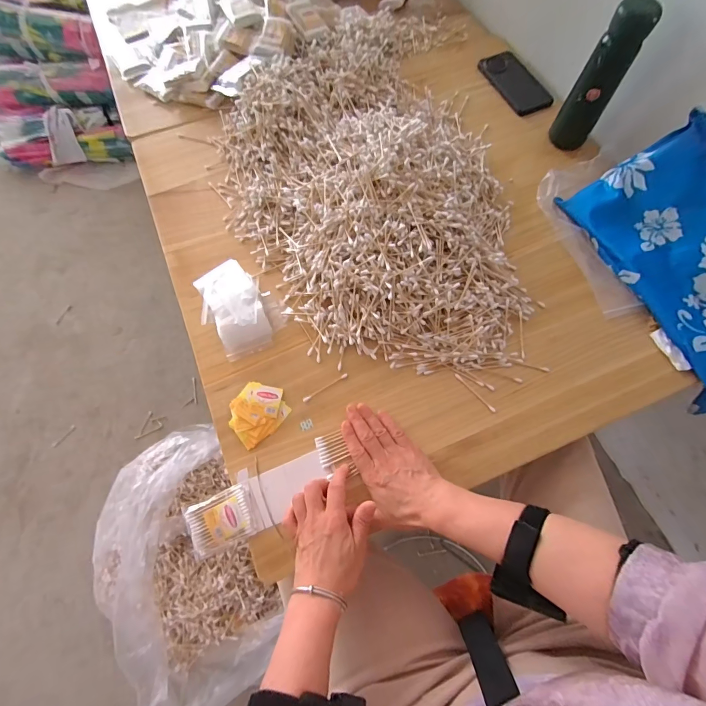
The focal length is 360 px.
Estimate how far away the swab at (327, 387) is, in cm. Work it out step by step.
Edges: (302, 401), (347, 374)
True size parallel to the image plane ≈ 6.9 cm
Size in the image = √((347 − 302)² + (401 − 374)²) = 52 px
Distance = focal length × true size / size in the image = 360 × 6.9 / 52 = 47.8 cm
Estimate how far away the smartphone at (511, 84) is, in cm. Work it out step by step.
Edges: (491, 55), (540, 110)
True size parallel to the image plane ≈ 13.5 cm
Size in the image = √((540 − 491)² + (110 − 55)²) = 74 px
Distance = focal length × true size / size in the image = 360 × 13.5 / 74 = 65.7 cm
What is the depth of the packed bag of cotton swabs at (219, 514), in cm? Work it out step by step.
Edges: (189, 534), (255, 505)
True size parallel to the image plane ≈ 8.5 cm
Size in the image = √((255 − 189)² + (534 − 505)²) = 72 px
Distance = focal length × true size / size in the image = 360 × 8.5 / 72 = 42.5 cm
